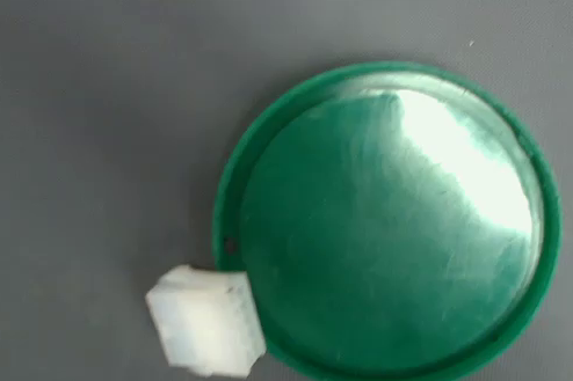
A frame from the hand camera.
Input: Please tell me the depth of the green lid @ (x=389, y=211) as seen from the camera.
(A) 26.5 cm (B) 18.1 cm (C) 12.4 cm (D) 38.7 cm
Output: B
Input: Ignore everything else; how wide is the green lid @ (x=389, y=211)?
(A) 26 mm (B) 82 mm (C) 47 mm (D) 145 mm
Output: B
